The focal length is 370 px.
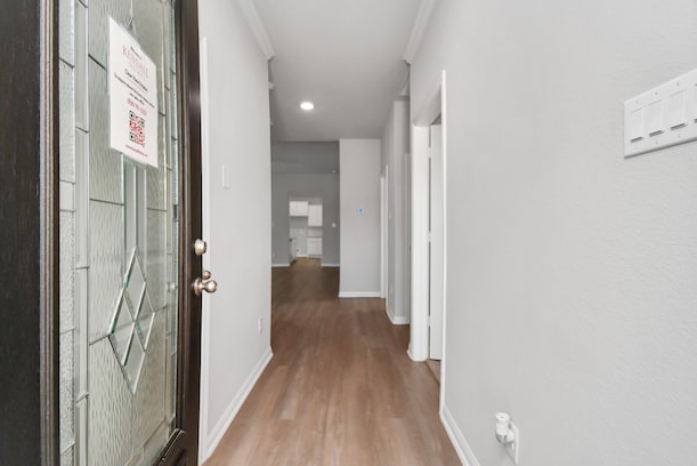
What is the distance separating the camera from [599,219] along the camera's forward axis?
80cm

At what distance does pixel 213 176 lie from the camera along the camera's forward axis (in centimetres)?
182

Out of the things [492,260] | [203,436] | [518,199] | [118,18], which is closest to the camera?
[118,18]

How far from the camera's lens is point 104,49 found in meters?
0.72

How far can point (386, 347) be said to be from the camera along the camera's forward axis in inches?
135

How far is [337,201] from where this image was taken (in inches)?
417

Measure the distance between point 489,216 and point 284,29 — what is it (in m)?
2.19

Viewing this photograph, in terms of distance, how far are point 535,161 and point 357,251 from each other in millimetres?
4914

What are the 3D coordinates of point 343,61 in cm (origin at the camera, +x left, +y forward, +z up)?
(4, 322, 151)

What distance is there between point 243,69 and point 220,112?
0.61 m

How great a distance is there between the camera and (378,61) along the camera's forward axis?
322 centimetres

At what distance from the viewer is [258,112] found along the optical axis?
275cm

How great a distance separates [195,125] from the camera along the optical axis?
1060 mm

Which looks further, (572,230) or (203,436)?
(203,436)

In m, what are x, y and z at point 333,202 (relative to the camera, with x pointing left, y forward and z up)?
(0.42, 10.61, 0.88)

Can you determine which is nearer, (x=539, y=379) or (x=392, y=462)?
(x=539, y=379)

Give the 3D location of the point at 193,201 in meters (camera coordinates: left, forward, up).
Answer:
(0.44, 1.04, 0.09)

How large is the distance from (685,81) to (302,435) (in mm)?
2033

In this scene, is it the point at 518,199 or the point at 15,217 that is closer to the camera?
the point at 15,217

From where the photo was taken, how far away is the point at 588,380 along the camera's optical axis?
0.84 m

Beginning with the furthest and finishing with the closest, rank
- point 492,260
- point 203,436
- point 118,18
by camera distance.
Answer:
point 203,436
point 492,260
point 118,18

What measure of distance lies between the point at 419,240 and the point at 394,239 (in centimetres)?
135

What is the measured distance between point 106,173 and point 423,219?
259cm
